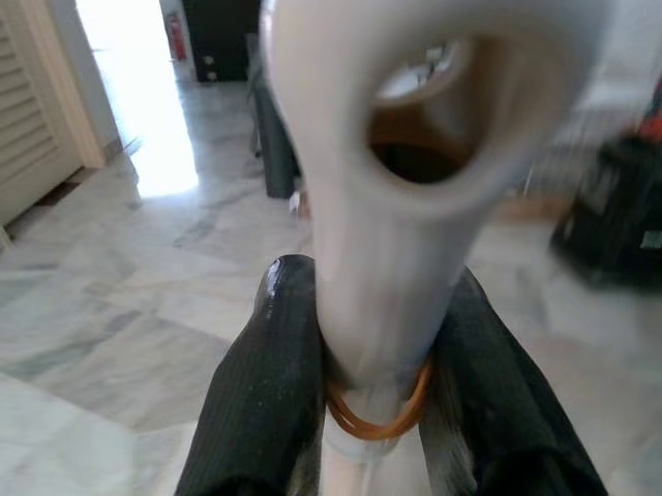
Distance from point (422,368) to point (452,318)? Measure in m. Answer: Roughly 0.010 meters
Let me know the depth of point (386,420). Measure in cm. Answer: Roughly 7.5 centimeters
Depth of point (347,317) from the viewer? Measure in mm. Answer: Roughly 62 millimeters
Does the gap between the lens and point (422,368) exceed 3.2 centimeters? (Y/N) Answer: Y
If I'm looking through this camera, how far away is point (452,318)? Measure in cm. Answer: Roughly 7.3 centimeters
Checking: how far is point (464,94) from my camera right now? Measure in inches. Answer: Roughly 2.5 inches
